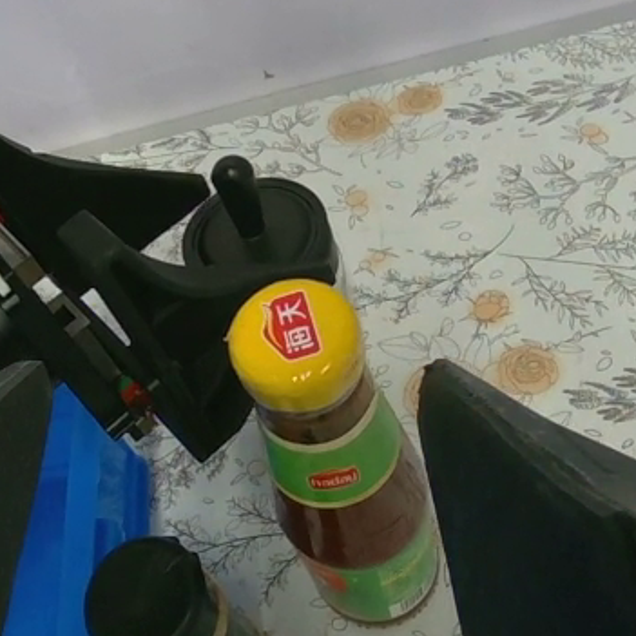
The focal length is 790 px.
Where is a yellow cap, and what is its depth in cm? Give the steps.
Pixel: (292, 337)
Opposite edges: (229, 352), (359, 340)
Size in pixels = √((359 − 229)² + (352 − 340)²) = 131 px
True size ≈ 3.2 cm
Depth = focal length × true size / size in pixels = 790 × 3.2 / 131 = 19.3 cm
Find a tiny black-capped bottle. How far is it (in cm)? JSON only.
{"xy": [171, 631], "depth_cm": 24.0}
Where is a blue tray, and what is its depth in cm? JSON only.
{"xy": [89, 513], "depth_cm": 29.6}
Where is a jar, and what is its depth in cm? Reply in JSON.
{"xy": [352, 490], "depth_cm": 22.5}
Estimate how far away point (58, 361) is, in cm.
23.9
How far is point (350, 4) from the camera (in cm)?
51.4
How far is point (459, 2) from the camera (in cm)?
52.0
